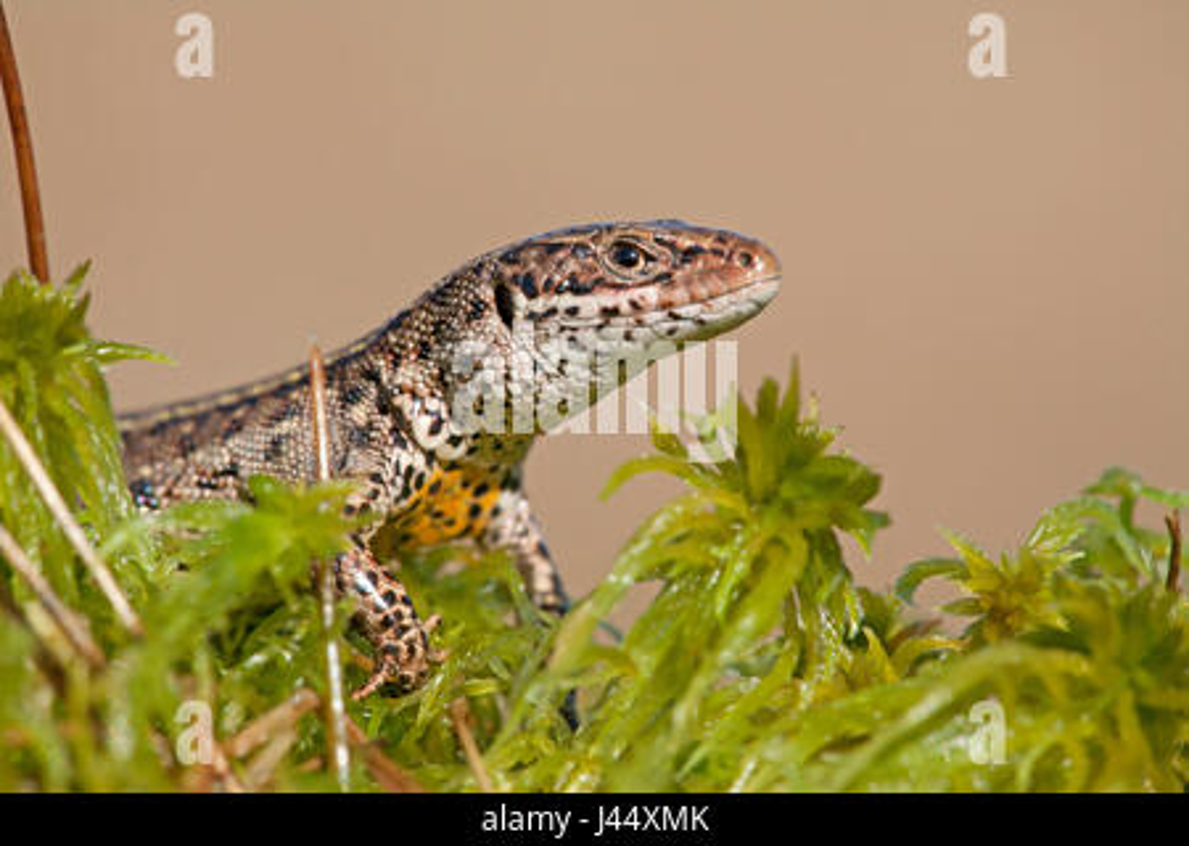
Pixel (468,376) is further than the thin twig located at (326,588) by how much?
Answer:
2.8 centimeters.
Pixel (381,384) is further than pixel (775,456) by how much?
Answer:
2.7 centimeters.
Looking at this photo, what's the depth of pixel (1074,696)?
Answer:
6.5 centimeters.
Tell me how far it is between the thin twig located at (326,588) and pixel (468,376).
Answer:
3.0 centimeters.
